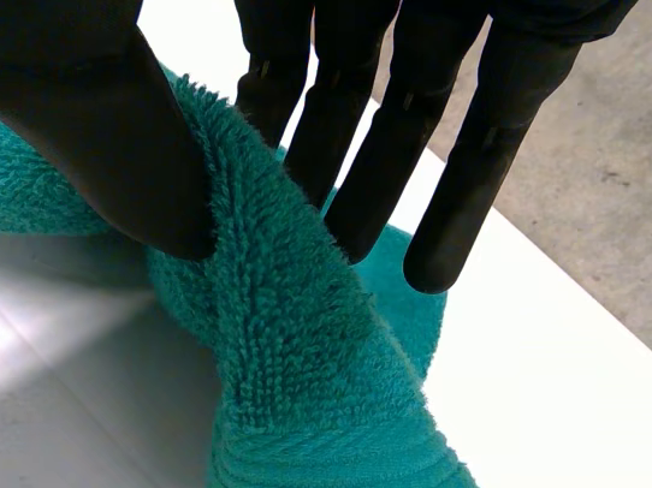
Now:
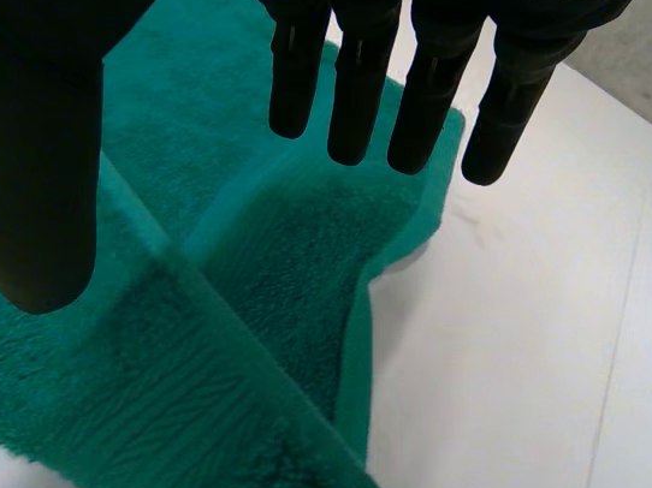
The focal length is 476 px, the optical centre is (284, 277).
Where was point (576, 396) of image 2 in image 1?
out of view
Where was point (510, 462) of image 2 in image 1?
out of view
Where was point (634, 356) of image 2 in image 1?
out of view
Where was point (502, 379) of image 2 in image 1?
out of view
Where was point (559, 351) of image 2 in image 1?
out of view
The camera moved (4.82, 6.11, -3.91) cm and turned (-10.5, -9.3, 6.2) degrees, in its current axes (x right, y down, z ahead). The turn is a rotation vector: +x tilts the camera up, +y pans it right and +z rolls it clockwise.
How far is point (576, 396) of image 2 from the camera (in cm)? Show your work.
Same point in image 1: out of view, so can't triangulate
Depth by eye: about 23.2 cm
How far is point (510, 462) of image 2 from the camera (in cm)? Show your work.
Same point in image 1: out of view, so can't triangulate
Depth by eye: about 19.7 cm
